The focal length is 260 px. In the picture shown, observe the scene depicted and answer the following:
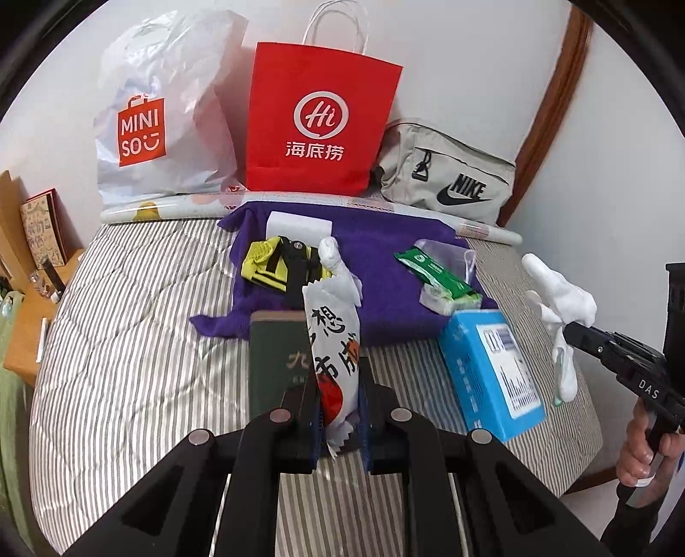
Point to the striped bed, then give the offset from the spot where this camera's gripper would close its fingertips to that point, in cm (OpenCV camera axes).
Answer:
[128,343], offset (-23.2, 1.6, 8.9)

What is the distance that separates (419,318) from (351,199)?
0.766ft

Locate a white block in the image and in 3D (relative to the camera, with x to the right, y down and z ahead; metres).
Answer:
(300,225), at (-0.046, -0.088, 0.311)

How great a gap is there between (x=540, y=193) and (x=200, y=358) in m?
0.864

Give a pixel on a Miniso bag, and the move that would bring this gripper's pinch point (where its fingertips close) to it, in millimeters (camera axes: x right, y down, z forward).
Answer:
(158, 124), offset (-242, -268, 103)

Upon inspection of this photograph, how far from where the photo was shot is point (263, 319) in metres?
0.213

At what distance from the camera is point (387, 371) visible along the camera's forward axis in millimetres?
278

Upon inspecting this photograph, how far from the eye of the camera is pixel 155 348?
0.747 ft

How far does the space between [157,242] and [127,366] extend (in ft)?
0.633

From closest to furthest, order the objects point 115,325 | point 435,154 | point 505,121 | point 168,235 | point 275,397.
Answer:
1. point 275,397
2. point 115,325
3. point 168,235
4. point 435,154
5. point 505,121

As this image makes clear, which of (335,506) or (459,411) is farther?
(459,411)

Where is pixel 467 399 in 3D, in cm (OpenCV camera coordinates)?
(14.3, 11.3, 25.1)

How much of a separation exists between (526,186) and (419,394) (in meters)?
0.719

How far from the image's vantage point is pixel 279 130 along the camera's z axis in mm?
347

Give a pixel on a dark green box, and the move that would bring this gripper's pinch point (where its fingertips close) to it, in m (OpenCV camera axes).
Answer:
[278,360], offset (-0.045, 0.013, 0.062)

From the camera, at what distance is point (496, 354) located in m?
0.247

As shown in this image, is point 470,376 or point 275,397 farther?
point 470,376

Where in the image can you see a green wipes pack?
(436, 274)

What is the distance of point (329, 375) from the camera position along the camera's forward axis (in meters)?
0.093

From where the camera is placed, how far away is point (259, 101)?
0.301 meters

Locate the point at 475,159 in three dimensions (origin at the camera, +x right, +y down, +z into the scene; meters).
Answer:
(0.285, -0.286, 0.437)

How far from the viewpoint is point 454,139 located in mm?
410

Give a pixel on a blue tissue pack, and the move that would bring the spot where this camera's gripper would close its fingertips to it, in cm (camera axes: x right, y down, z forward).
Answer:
(492, 376), offset (16.0, 4.7, 9.8)
